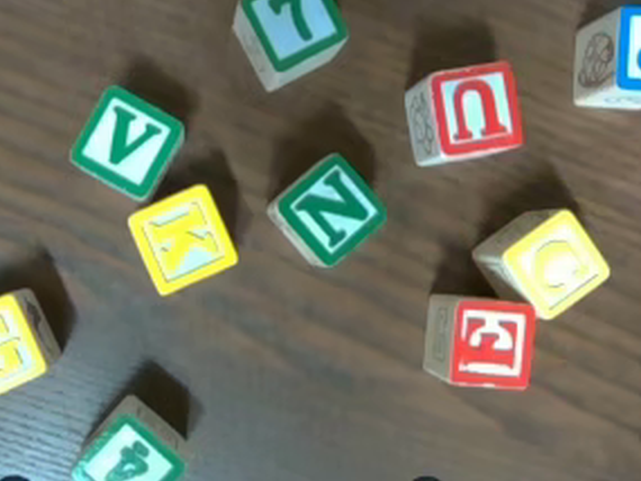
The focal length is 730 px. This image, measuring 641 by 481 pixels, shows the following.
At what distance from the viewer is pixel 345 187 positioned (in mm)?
258

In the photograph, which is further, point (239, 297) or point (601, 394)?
point (601, 394)

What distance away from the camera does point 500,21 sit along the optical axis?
30.1cm

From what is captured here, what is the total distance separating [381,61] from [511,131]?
0.058m

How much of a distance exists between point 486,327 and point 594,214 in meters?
0.075

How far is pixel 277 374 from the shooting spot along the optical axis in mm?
284

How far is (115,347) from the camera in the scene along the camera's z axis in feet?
0.894

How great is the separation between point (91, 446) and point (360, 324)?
0.368 feet

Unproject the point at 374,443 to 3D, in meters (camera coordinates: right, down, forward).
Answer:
(0.020, 0.080, 0.291)

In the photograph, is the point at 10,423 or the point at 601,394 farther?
the point at 601,394

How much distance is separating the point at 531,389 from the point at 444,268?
0.060 m

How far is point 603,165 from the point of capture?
30.8cm

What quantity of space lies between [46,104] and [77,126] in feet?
0.048

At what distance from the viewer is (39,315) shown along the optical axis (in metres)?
0.257

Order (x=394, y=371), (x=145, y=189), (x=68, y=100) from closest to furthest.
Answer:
(x=145, y=189) → (x=68, y=100) → (x=394, y=371)

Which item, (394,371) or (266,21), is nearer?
(266,21)

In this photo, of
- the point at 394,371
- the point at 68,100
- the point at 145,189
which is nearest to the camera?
the point at 145,189

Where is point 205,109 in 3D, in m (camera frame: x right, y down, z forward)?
(-0.045, -0.051, 0.280)

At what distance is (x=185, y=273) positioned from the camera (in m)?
0.248

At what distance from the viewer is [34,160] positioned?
0.267 meters

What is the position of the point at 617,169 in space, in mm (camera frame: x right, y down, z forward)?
(115, -28, 309)

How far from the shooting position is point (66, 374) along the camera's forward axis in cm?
26.9

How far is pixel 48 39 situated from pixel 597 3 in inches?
8.47
